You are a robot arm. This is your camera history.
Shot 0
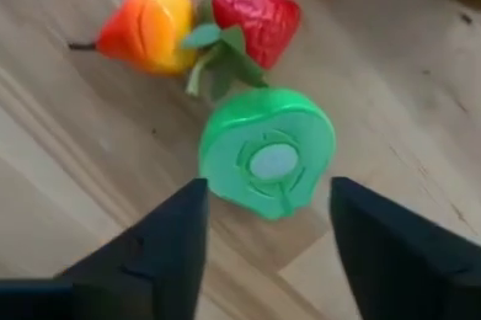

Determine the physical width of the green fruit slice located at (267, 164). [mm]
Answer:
roughly 43 millimeters
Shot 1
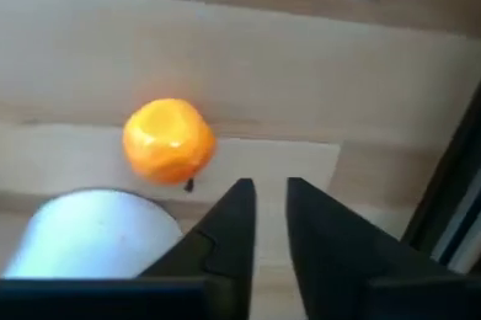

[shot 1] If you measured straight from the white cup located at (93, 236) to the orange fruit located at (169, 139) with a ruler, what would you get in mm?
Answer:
roughly 52 millimeters
